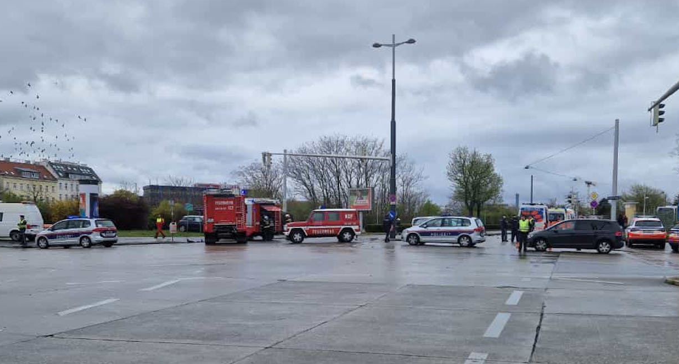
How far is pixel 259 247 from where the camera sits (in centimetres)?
3181

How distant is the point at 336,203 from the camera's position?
68.3 metres

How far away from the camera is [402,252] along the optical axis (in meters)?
26.7

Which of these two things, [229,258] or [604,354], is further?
[229,258]

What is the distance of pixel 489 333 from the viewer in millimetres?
8319

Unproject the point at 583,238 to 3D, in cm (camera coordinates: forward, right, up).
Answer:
(2688, 1020, -238)

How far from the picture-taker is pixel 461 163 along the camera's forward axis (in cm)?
7219

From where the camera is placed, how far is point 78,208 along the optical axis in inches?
2359

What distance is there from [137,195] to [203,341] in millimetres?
61505

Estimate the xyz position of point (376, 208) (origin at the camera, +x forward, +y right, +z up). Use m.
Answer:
(67.96, 3.81, -2.72)

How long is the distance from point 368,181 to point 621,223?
96.4 ft

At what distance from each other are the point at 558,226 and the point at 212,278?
56.9 feet

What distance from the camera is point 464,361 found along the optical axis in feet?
22.3

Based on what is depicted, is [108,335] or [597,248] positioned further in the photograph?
[597,248]

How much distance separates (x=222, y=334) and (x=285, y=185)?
3690 centimetres

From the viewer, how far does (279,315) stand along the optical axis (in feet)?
32.6

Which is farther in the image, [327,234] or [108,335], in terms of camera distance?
[327,234]

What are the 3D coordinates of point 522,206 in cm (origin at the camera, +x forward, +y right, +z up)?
(4554, 1287, -173)

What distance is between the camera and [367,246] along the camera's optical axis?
31.3m

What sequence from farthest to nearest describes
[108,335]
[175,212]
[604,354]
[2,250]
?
[175,212]
[2,250]
[108,335]
[604,354]

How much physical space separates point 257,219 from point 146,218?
28.5m

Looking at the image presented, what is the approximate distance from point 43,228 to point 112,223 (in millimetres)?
6916

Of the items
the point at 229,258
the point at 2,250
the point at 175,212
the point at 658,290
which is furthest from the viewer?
the point at 175,212
